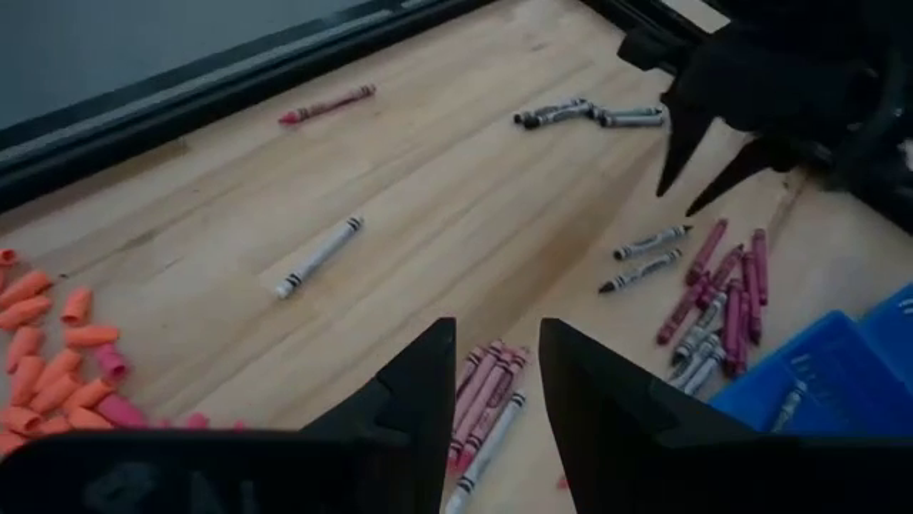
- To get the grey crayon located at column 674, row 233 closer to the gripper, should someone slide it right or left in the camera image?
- Left
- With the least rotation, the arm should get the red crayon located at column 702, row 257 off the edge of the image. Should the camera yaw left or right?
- Left
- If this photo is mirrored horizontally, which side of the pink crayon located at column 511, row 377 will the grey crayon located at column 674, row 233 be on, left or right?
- Left
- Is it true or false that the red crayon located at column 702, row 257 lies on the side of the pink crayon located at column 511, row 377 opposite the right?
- False
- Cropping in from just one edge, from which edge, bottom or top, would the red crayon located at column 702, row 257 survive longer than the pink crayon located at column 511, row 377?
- Bottom
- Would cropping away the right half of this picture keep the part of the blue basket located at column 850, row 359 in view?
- No
